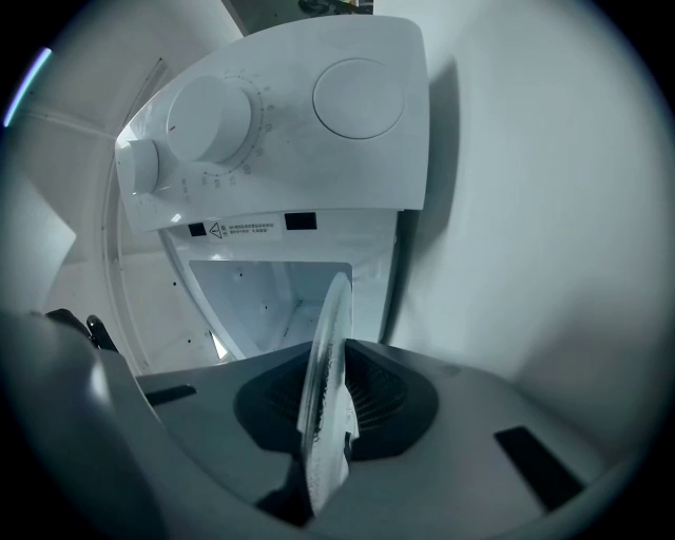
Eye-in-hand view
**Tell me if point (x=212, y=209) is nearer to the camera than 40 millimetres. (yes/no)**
No.

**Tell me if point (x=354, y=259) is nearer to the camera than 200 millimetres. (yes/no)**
Yes.

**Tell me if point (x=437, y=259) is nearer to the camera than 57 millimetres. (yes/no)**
No.

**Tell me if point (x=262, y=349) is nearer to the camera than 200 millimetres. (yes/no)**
No.

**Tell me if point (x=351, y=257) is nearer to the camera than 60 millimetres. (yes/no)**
No.

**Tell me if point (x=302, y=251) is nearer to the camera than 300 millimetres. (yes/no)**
Yes.

